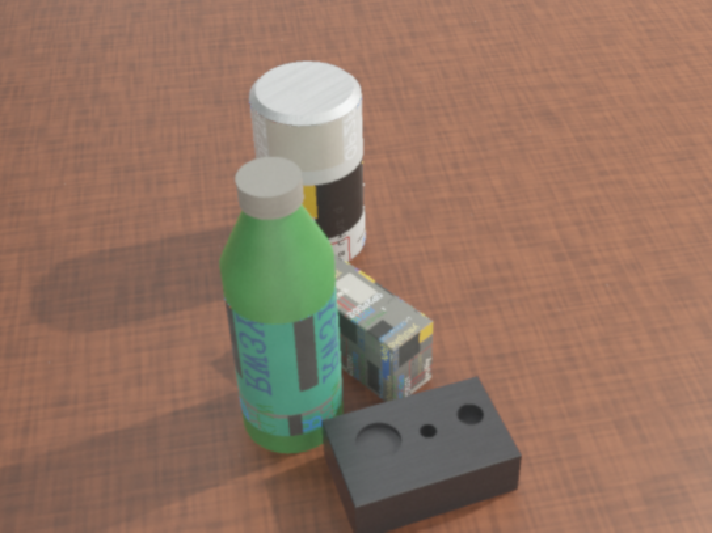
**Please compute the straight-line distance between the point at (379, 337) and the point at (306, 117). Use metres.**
0.133

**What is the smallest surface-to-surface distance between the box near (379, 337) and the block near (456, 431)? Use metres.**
0.017

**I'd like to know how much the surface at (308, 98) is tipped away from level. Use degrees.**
0

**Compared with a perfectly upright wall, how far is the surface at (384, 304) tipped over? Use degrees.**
90

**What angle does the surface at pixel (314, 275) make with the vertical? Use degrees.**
24

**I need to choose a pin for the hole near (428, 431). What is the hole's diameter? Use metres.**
0.009

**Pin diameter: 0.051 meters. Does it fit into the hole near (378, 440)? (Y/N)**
N

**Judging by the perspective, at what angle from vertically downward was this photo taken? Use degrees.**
47

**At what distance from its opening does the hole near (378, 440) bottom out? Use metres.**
0.004

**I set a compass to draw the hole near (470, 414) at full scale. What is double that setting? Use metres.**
0.014

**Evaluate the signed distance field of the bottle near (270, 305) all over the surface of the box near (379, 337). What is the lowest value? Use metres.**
0.013

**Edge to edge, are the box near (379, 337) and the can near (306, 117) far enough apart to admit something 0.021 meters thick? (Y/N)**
Y

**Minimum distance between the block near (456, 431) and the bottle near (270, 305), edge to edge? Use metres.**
0.007

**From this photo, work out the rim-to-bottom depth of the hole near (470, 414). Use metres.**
0.008

